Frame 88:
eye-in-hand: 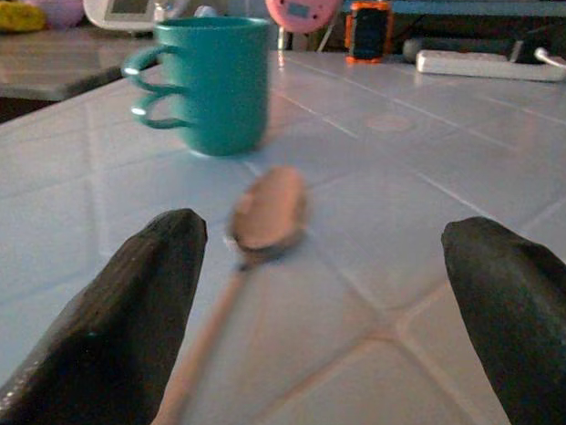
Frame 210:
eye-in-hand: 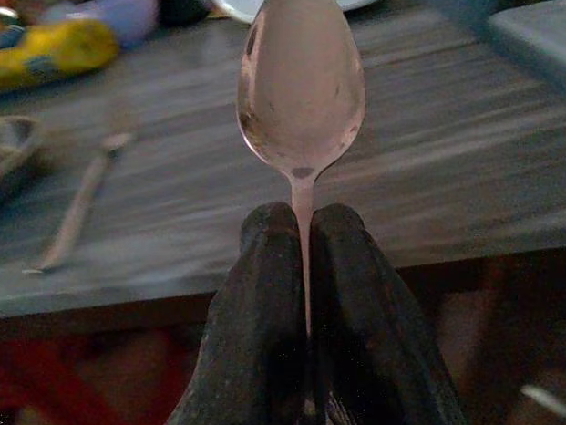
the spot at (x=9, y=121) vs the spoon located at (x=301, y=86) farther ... The spot at (x=9, y=121).
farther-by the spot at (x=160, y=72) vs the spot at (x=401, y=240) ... 27.1 cm.
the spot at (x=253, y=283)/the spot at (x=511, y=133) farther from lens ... The spot at (x=511, y=133).
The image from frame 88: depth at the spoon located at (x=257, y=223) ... 18.6 cm.
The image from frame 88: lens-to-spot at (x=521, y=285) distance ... 6.8 cm.
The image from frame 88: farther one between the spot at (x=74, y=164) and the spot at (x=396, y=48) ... The spot at (x=396, y=48).
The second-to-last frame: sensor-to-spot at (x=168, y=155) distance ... 27.7 cm.
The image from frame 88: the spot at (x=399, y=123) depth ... 34.0 cm.
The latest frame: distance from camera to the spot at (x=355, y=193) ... 19.3 cm.
